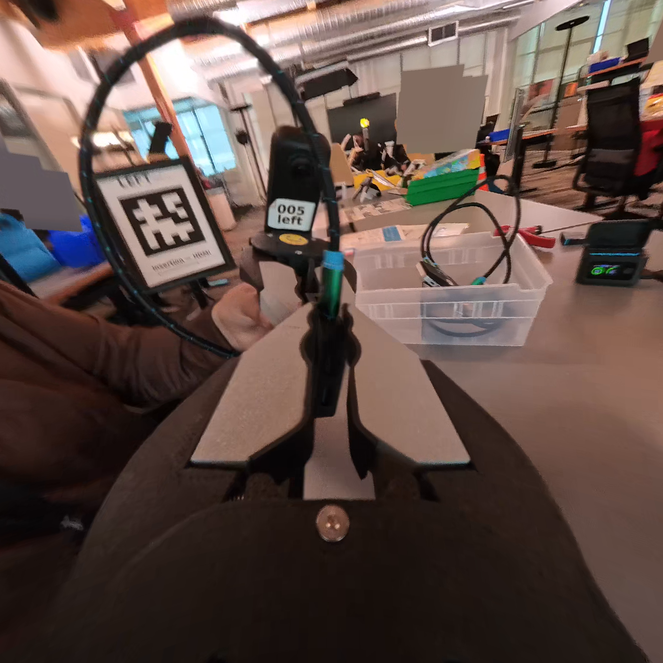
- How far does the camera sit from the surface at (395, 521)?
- It's about 0.050m away.
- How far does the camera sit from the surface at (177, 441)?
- It's about 0.068m away.
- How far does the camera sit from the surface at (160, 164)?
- It's about 0.702m away.
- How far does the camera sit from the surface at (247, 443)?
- It's about 0.067m away.
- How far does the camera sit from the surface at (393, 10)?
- It's about 4.746m away.
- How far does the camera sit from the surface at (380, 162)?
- It's about 4.176m away.
